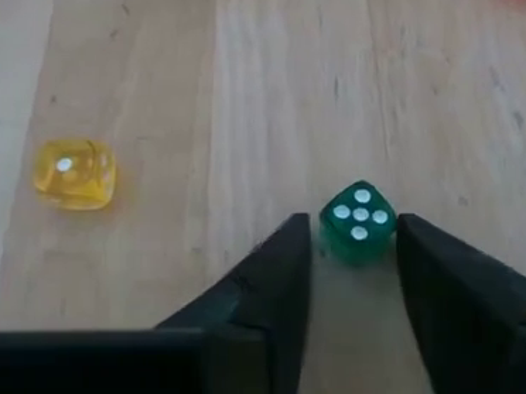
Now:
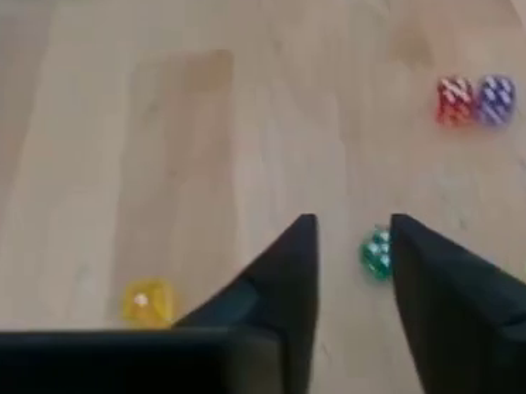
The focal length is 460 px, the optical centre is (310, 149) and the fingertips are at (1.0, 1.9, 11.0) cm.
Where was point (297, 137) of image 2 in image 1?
out of view
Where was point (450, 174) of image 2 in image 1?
[505, 53]
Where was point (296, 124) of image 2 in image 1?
out of view
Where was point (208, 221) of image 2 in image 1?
[174, 74]
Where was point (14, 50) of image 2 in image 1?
out of view
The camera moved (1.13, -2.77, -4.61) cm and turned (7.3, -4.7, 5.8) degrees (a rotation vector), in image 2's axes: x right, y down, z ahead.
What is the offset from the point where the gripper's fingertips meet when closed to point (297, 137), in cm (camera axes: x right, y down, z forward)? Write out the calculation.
In image 1: out of view, so can't triangulate
Estimated depth ≈ 19.1 cm
Right of the camera = (x - centre x) * depth / focal length = (297 - 310) * 19.1 / 460 = -0.5 cm
Down from the camera = (y - centre y) * depth / focal length = (137 - 149) * 19.1 / 460 = -0.5 cm
From the fingertips = (right, down, depth) - fingertips = (-0.5, -0.5, 19.1) - (1.0, 1.9, 11.0) = (-1.5, -2.4, 8.1) cm
Between the fingers? no
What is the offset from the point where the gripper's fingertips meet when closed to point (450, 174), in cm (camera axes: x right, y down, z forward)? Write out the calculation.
In image 1: (505, 53)
Lens distortion: small
Corrected for the turn = (505, 53) rotated by (-7.3, 4.7, -5.8) degrees = (538, 89)
Shift in x = 538 - 450 = 88 px
Pixels from centre = 538 - 310 = 228 px
Depth = (focal length * move right - pixels from centre * move ahead) / shift = (460 * 1.13 - 228 * (-4.61)) / 88 = (519.8 - (-1051.08)) / 88 = 1570.88 / 88 = 17.9 cm
Right of the camera = (x - centre x) * depth / focal length = (450 - 310) * 17.9 / 460 = 5.4 cm
Down from the camera = (y - centre y) * depth / focal length = (174 - 149) * 17.9 / 460 = 1.0 cm
From the fingertips = (right, down, depth) - fingertips = (5.4, 1.0, 17.9) - (1.0, 1.9, 11.0) = (4.4, -0.9, 6.9) cm
Between the fingers? no
